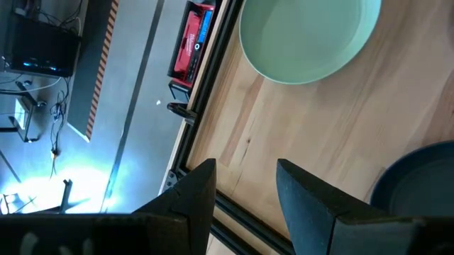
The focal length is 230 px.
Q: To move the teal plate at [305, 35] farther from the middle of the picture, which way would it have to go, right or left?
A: right
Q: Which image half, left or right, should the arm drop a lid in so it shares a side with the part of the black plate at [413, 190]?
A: right
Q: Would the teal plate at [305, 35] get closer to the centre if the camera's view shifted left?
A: no
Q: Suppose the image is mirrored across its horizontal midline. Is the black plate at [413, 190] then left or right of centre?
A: right
